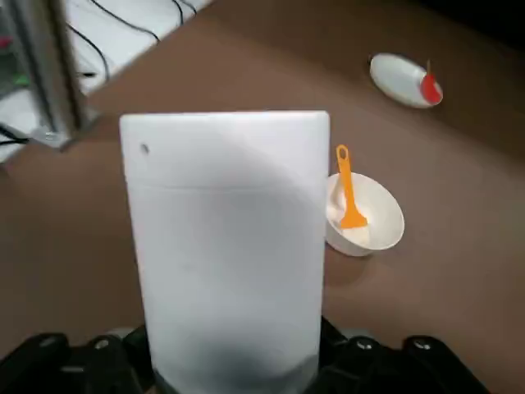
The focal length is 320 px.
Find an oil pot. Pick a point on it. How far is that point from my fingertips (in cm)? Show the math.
Where the fingertips would meet: pixel (247, 304), depth ~ 15.6 cm
Oil pot: pixel (225, 245), depth ~ 7.4 cm
Forward = object depth - fingertip depth = 7.4 - 15.6 = -8.2 cm
Right of the fingertips ~ -0.1 cm
Down from the fingertips ~ -4.0 cm
Total distance = sqrt(forward**2 + right**2 + down**2) = sqrt((-8.2)**2 + (-0.1)**2 + (-4.0)**2) = 9.1 cm
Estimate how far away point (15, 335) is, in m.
0.27
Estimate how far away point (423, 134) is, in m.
0.65
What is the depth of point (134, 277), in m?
0.33
